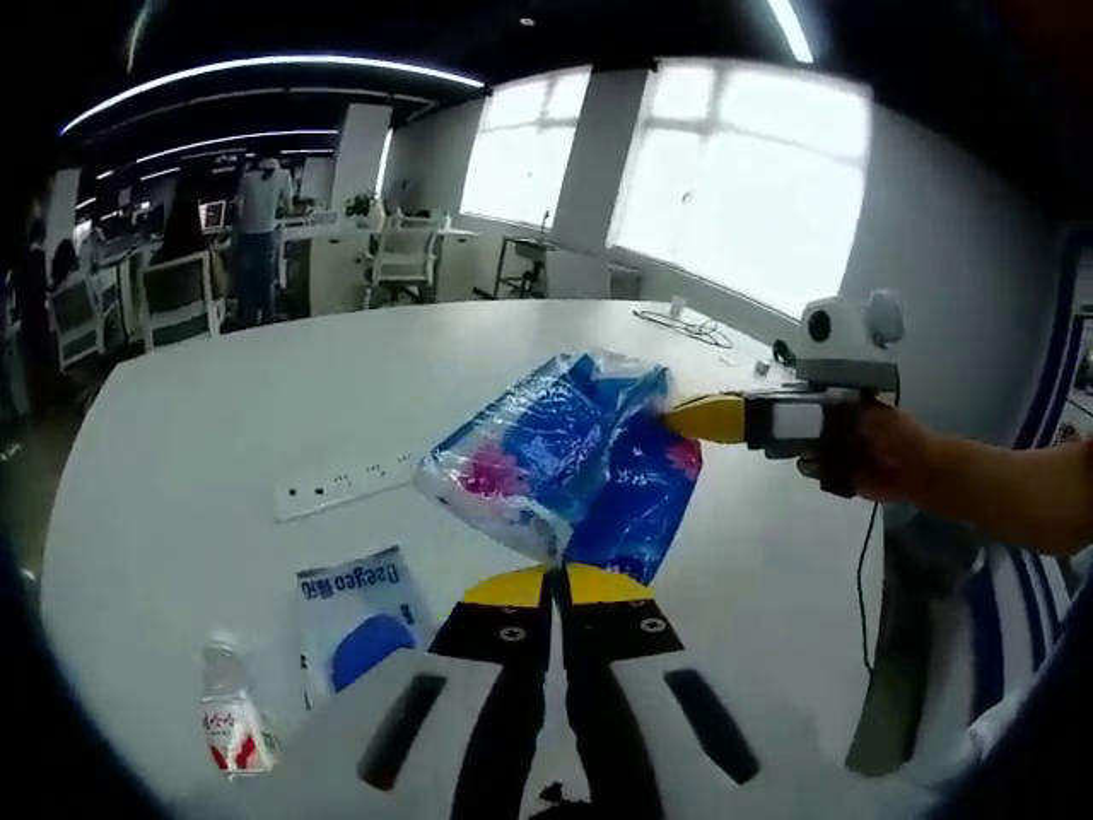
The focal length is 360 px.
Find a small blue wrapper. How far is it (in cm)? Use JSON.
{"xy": [567, 470], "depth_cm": 13.9}
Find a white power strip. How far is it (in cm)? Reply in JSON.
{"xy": [316, 491], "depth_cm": 31.9}
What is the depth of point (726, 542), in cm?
38.9
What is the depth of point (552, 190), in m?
2.959
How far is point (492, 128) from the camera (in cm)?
328.6
